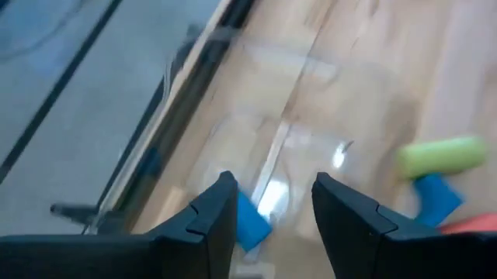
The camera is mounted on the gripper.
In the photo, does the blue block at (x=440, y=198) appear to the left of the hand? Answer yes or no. no
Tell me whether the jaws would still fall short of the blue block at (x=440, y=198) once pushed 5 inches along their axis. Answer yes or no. no
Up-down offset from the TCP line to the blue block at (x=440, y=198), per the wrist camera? down: 2.1 inches
